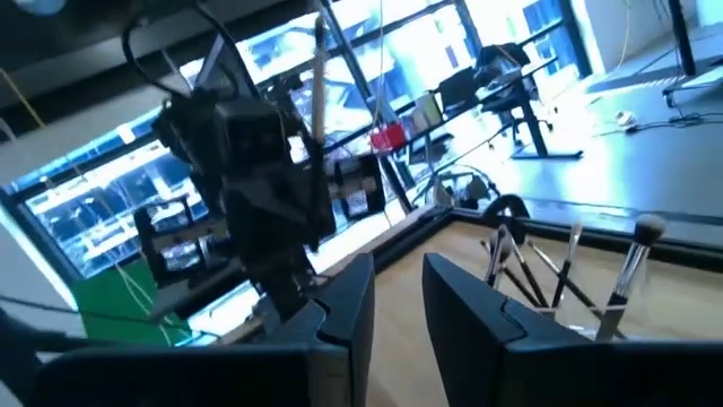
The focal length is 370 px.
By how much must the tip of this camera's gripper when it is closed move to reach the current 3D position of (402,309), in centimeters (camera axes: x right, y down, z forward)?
(4.2, 14.1, 44.9)

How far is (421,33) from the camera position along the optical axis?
3.765m

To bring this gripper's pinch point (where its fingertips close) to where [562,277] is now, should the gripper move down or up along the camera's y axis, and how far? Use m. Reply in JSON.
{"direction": "down", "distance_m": 0.051}

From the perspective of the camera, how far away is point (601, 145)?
283.0 cm

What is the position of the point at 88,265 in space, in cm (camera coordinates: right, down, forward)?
(-228.6, 49.6, 295.5)

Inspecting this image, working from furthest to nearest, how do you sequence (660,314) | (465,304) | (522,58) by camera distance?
(522,58)
(660,314)
(465,304)

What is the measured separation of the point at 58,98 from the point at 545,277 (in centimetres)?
356.9

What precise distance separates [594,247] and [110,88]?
3488mm

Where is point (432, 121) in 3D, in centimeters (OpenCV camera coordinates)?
(41.7, -54.2, 239.8)

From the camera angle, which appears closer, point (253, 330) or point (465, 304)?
point (465, 304)

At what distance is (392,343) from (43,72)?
3.449m

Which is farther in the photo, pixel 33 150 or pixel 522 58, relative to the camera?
pixel 522 58

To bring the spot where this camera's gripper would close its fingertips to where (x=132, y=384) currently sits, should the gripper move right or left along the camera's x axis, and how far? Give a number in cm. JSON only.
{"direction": "left", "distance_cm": 3.3}

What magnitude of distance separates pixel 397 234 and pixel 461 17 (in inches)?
150.37

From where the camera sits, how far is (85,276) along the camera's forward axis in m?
2.945

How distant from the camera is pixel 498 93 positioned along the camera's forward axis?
2694mm

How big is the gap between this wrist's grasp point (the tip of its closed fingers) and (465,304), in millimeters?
38

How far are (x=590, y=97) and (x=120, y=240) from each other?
469.3 cm

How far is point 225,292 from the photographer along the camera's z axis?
978mm

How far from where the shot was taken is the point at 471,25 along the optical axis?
3.869 metres

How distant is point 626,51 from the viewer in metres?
4.128

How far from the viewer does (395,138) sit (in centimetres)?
235.4

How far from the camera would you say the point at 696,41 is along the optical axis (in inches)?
135.35

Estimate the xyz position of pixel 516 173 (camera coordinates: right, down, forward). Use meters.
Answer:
(1.270, -0.263, 3.126)

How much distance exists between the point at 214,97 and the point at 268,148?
0.078m

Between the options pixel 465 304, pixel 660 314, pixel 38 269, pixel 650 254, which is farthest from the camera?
pixel 38 269

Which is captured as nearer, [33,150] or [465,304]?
[465,304]
